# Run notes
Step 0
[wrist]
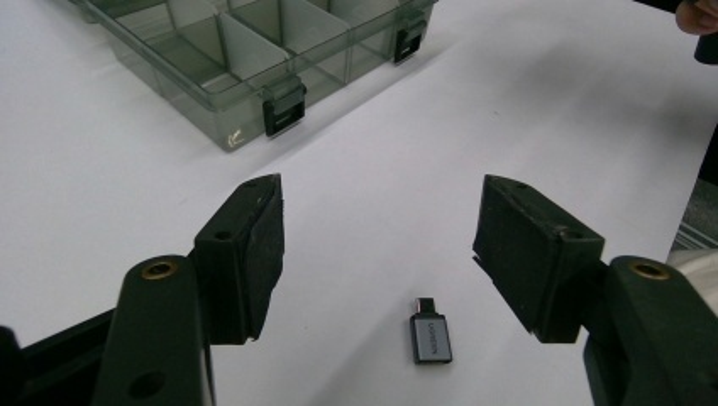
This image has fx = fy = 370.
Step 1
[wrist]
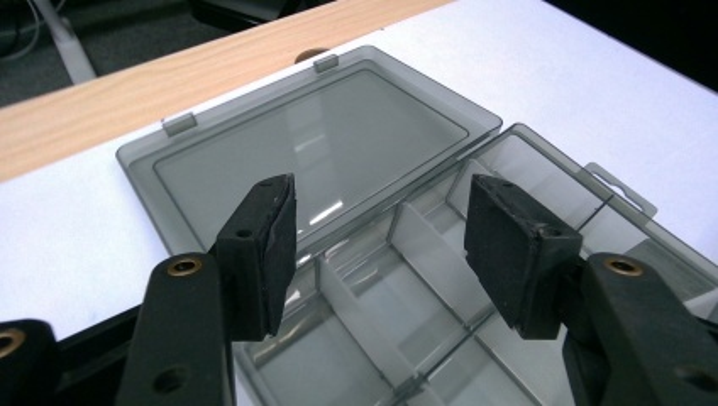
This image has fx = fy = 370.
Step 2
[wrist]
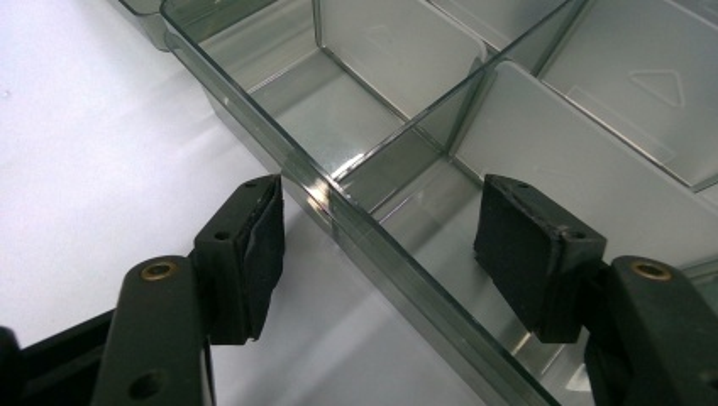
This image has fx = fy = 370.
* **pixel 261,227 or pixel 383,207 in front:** Pixel 261,227
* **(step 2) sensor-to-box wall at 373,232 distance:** 6.5 centimetres
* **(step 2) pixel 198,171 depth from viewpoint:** 11.6 centimetres
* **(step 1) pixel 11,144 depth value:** 25.3 centimetres
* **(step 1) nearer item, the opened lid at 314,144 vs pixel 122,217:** Pixel 122,217
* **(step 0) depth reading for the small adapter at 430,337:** 14.8 centimetres
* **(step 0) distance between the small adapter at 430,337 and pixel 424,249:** 4.6 centimetres
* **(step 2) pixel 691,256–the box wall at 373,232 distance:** 6.6 centimetres
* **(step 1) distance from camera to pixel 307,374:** 16.9 centimetres
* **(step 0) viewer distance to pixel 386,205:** 19.5 centimetres
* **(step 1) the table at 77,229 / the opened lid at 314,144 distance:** 14.4 centimetres
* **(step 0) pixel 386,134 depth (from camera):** 22.8 centimetres
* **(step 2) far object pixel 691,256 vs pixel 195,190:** Pixel 195,190
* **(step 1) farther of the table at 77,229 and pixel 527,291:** The table at 77,229
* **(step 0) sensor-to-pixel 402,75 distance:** 26.8 centimetres
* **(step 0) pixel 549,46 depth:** 31.6 centimetres
